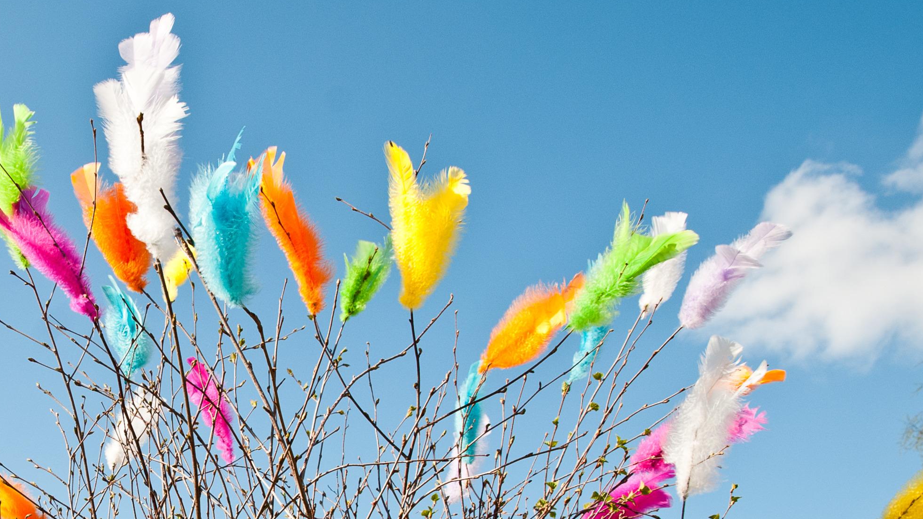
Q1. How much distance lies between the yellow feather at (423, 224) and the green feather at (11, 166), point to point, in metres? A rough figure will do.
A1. 0.32

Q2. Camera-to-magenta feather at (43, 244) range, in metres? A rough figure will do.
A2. 0.84

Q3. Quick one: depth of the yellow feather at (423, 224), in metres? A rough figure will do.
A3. 0.86

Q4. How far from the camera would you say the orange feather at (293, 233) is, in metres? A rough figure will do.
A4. 0.83

